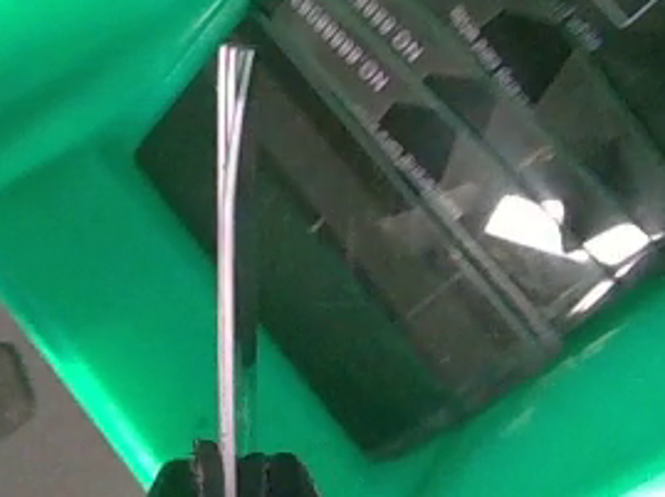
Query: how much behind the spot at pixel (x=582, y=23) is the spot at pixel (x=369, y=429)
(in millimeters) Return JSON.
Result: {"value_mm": 52}
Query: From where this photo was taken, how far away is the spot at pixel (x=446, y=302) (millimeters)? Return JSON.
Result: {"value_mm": 196}
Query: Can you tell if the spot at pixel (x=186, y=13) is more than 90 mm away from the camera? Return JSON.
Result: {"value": true}
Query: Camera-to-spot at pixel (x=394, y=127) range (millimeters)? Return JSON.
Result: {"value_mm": 188}
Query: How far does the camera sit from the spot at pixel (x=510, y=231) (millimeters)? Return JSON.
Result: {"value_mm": 184}
